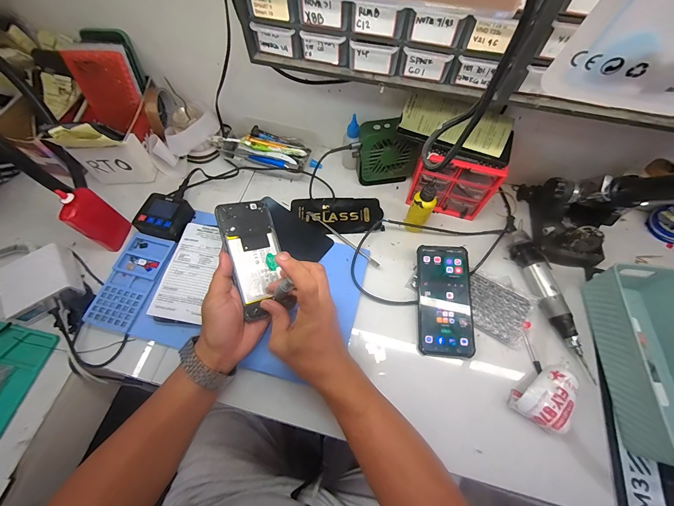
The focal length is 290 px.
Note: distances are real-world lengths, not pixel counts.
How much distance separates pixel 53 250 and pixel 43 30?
395 mm

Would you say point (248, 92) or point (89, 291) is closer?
point (89, 291)

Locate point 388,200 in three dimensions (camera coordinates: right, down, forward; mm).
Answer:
(94, -97, 544)

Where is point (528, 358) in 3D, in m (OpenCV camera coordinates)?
(0.274, 0.151, 0.421)

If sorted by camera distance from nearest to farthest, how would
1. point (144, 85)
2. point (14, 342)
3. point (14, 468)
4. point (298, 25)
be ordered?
1. point (298, 25)
2. point (14, 468)
3. point (14, 342)
4. point (144, 85)

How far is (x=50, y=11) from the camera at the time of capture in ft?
1.615

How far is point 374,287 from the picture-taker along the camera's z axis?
0.465m

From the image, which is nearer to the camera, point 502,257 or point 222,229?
point 222,229

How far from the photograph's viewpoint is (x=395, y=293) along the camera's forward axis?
46.4 cm

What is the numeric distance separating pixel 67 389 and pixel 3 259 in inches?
9.97

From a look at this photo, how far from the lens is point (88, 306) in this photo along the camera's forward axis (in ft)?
1.418

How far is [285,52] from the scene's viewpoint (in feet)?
1.096

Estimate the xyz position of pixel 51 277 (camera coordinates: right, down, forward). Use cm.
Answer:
(-43.1, 3.7, 44.4)

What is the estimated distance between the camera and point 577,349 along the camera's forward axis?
41.5 centimetres

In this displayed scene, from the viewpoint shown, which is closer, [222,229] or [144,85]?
[222,229]

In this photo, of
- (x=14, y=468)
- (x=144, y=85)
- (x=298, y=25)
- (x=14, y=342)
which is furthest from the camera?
(x=144, y=85)

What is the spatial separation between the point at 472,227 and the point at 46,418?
27.13 inches

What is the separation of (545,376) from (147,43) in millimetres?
886

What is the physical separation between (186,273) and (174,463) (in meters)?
0.246

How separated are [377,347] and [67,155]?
605 mm

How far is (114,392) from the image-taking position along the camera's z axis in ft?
1.590

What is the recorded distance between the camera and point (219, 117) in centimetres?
56.3

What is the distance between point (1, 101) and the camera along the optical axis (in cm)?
50.4
